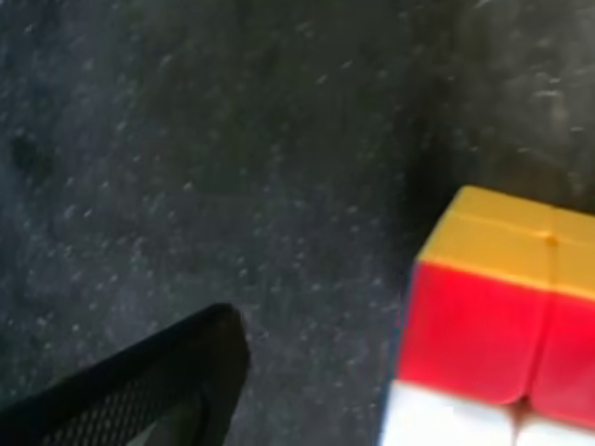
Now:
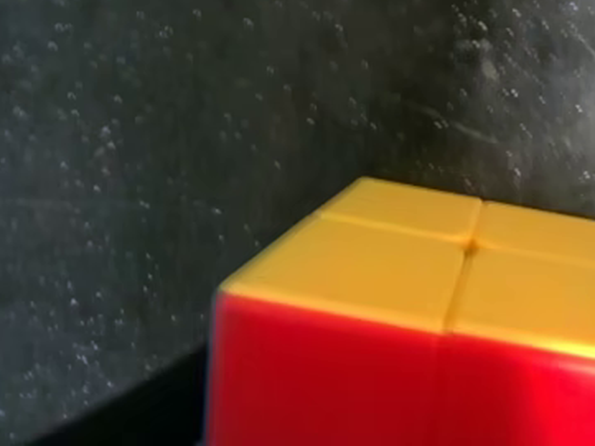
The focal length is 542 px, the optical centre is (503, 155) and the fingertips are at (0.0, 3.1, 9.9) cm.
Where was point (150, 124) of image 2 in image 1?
[307, 145]
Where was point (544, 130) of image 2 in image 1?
out of view
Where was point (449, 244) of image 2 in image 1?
[537, 236]
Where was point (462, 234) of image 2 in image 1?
[545, 230]
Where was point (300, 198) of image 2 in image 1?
[415, 200]
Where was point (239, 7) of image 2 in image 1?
[378, 62]
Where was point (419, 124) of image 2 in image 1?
[506, 149]
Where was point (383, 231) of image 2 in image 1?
[494, 226]
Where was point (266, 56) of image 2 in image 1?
[395, 98]
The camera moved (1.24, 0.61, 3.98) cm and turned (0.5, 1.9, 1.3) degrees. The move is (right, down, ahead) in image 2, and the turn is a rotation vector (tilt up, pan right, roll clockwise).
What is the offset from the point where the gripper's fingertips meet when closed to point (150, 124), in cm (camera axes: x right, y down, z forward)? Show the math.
In image 1: (307, 145)
Lens distortion: small
Corrected for the turn = (307, 145) rotated by (-0.5, -1.9, -1.3) degrees = (286, 154)
Disparity in x = 286 − 150 = 136 px
Pixels from centre = 286 − 503 = -217 px
Depth = (focal length × move right − pixels from centre × move ahead) ÷ disparity = (542 × 1.24 − (-217) × 3.98) ÷ 136 = (672.08 − (-863.66)) ÷ 136 = 1535.74 ÷ 136 = 11.3 cm
Right of the camera = (x − centre x) × depth ÷ focal length = (150 − 503) × 11.3 ÷ 542 = -7.4 cm
Down from the camera = (y − centre y) × depth ÷ focal length = (124 − 155) × 11.3 ÷ 542 = -0.6 cm
From the fingertips = (right, down, depth) − fingertips = (-7.4, -0.6, 11.3) − (0.0, 3.1, 9.9) = (-7.4, -3.7, 1.4) cm
Would closing now pinch that exact spot? no
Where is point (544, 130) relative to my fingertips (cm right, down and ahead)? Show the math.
In image 1: out of view, so can't triangulate
Depth ≈ 10.6 cm
Right of the camera = (x − centre x) × depth ÷ focal length = (544 − 503) × 10.6 ÷ 542 = 0.8 cm
Down from the camera = (y − centre y) × depth ÷ focal length = (130 − 155) × 10.6 ÷ 542 = -0.5 cm
From the fingertips = (right, down, depth) − fingertips = (0.8, -0.5, 10.6) − (0.0, 3.1, 9.9) = (0.8, -3.6, 0.7) cm
Would closing now pinch that exact spot? no
